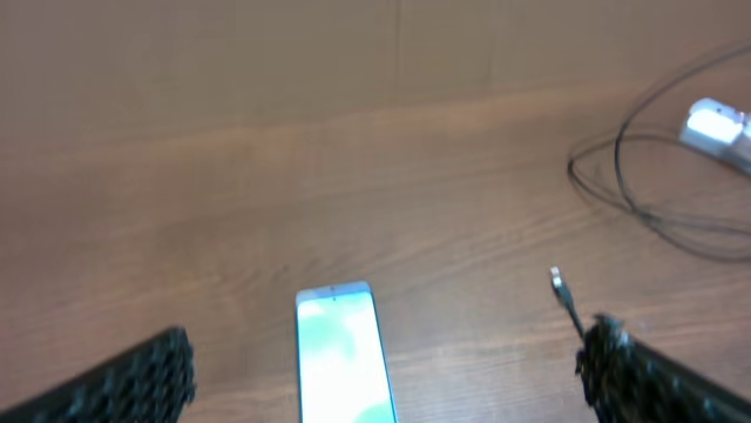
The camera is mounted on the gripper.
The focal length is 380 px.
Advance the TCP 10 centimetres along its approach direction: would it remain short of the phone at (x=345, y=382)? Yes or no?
yes

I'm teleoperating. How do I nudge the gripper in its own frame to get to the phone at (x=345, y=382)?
left: 2.6 centimetres, down: 19.8 centimetres, forward: 15.4 centimetres

